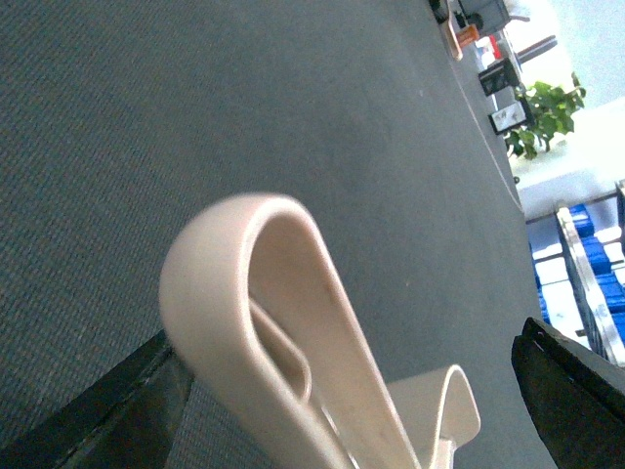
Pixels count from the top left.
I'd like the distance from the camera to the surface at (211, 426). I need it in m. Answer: 0.142
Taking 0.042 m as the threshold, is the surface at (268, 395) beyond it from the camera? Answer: yes
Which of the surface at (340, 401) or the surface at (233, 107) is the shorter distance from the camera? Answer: surface at (340, 401)
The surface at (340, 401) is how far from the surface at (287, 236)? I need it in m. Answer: 0.043
